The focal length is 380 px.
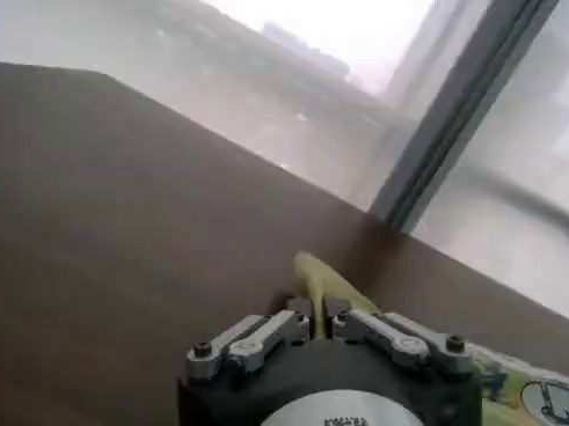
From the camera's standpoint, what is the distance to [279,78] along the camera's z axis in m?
0.71

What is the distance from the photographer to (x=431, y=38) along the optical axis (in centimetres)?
66.2

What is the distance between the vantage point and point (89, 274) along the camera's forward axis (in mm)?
199

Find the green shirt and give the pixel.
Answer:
[322,278]

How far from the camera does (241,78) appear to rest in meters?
0.71

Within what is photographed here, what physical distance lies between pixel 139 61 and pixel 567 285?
0.97m

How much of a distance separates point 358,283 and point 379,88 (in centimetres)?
48.4

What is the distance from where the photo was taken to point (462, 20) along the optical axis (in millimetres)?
645

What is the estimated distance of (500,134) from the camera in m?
0.71

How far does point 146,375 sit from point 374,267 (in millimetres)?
267

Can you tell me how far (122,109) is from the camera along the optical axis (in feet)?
1.55

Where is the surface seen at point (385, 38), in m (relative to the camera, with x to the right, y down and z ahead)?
(0.180, -0.310, 0.670)

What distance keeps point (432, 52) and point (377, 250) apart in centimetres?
43.6

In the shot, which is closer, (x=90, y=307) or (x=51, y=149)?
(x=90, y=307)

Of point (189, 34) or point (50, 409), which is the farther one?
point (189, 34)

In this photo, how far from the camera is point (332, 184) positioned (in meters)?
0.76

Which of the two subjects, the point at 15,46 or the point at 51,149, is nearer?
the point at 51,149

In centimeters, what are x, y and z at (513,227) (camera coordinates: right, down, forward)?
(47.2, 2.9, 76.2)
